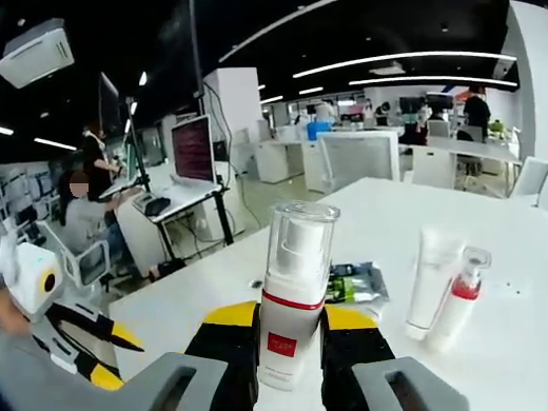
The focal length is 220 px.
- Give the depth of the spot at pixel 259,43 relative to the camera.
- Approximately 3.36 m.
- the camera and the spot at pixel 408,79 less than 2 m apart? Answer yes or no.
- No.
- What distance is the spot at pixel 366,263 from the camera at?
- Approximately 0.44 m.
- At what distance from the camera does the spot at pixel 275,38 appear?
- Approximately 3.20 m.
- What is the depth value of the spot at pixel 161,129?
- Approximately 4.50 m.
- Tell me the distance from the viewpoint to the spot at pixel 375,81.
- Approximately 4.67 m.
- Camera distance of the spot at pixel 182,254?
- Approximately 2.00 m.
